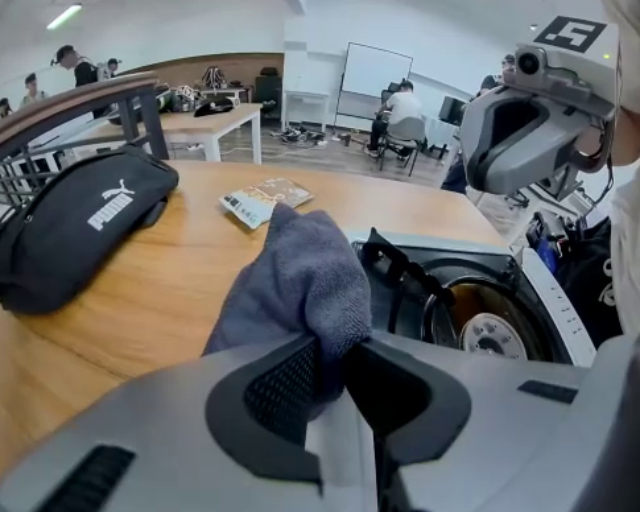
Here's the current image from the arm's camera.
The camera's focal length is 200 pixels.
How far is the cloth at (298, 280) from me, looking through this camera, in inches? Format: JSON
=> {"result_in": 4.6}
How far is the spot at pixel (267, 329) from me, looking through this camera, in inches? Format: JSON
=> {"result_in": 4.7}
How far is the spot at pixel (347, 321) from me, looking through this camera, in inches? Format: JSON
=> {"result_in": 4.0}
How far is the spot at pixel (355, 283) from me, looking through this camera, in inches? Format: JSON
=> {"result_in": 4.4}
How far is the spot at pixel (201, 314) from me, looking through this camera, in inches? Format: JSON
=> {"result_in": 7.7}
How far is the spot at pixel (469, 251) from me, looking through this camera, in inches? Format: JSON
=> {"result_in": 7.4}
